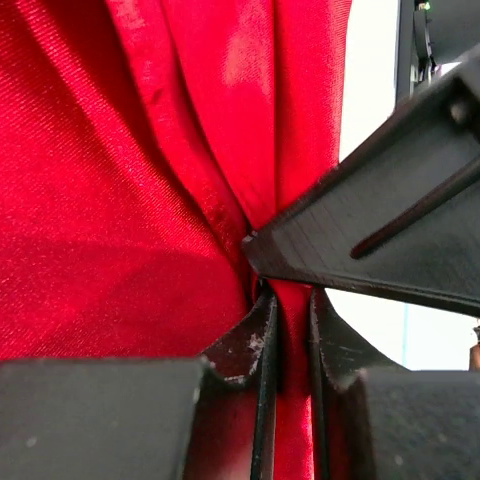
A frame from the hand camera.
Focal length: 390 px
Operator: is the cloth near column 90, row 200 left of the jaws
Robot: Yes.
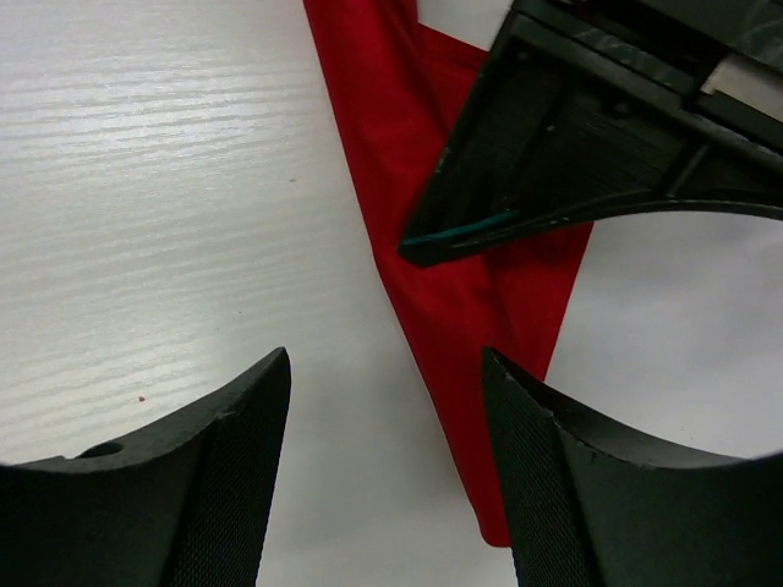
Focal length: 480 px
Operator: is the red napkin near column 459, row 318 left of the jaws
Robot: No.
